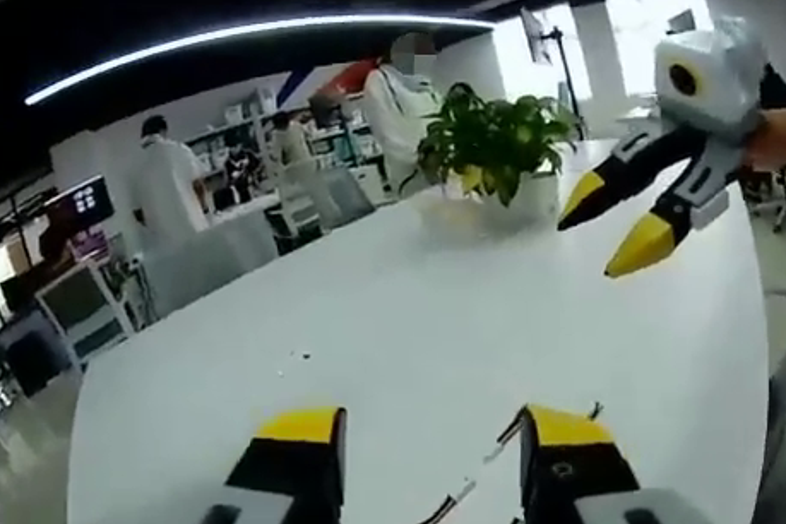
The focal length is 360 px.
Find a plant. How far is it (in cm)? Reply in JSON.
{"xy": [488, 142], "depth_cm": 73.9}
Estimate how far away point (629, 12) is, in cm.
366.8
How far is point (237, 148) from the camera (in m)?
4.757
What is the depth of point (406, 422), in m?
0.356
